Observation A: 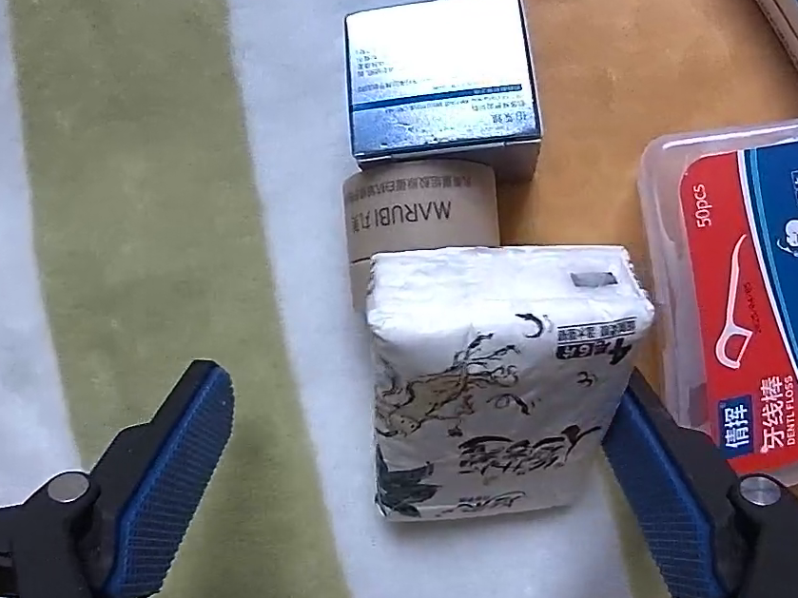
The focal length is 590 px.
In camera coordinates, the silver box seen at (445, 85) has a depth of 5 in.
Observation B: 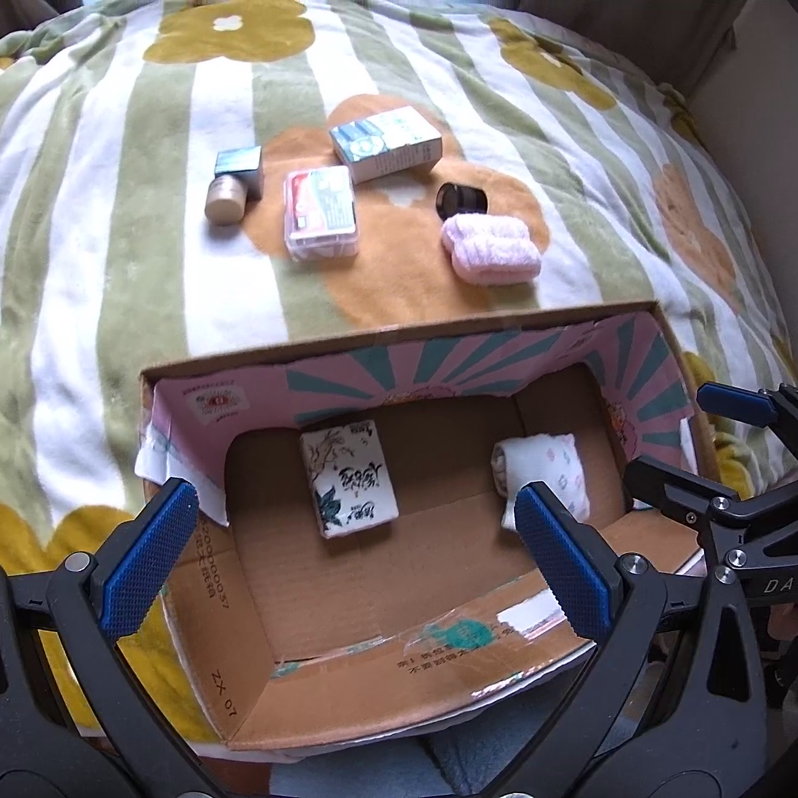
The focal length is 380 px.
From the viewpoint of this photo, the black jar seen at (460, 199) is 11 in away.
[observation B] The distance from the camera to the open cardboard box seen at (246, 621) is 7 in.
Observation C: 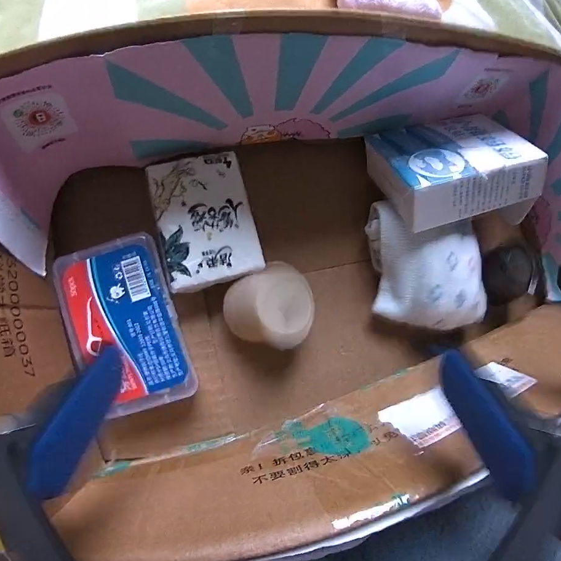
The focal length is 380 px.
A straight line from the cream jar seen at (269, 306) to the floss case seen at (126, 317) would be 3 in long.
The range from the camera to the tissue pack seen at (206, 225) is 7 in.
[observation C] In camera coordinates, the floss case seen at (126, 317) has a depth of 6 in.
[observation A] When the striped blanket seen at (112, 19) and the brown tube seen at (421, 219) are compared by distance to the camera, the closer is the brown tube.
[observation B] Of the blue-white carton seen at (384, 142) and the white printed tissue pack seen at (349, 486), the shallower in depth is the white printed tissue pack.
